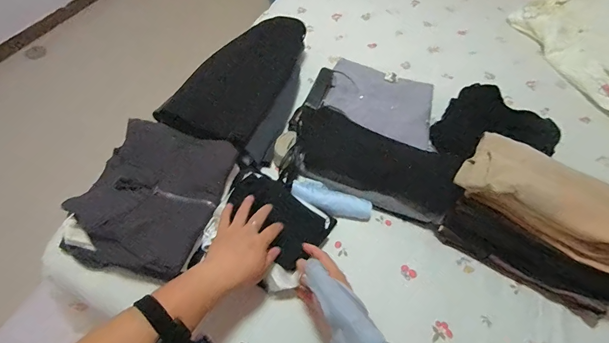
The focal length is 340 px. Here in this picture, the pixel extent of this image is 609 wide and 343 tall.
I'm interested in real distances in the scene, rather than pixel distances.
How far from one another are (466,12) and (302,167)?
2.804ft

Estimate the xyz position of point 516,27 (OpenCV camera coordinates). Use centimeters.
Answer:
(67.1, -46.1, 110.2)

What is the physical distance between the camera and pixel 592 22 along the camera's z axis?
112.7 centimetres

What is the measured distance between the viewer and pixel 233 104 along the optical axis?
2.226 ft

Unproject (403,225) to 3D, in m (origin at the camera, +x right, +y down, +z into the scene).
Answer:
(0.192, 0.106, 0.685)

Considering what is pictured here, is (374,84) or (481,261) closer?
(481,261)

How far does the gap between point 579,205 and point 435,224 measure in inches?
8.58

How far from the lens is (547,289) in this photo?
2.103 ft

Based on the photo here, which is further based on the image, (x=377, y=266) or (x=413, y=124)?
(x=413, y=124)

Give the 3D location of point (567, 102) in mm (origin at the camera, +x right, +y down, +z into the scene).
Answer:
(705, -187, 950)

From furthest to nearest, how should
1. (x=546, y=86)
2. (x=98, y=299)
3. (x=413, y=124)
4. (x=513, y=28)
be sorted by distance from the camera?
(x=513, y=28) > (x=546, y=86) > (x=413, y=124) > (x=98, y=299)

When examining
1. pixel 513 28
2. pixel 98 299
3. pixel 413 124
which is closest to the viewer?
pixel 98 299

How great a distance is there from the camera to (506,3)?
1190 mm

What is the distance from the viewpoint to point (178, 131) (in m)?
0.62

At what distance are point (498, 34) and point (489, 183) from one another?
74.6cm

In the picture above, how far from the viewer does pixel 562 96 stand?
96.2 centimetres

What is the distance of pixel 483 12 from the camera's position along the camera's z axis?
1136 mm

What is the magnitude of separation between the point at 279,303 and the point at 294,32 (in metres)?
0.63

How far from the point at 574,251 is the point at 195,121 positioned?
2.270 ft

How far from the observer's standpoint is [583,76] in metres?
0.99

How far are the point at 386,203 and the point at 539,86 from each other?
0.65 metres

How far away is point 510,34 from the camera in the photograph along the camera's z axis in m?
1.08

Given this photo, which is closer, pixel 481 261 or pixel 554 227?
pixel 554 227
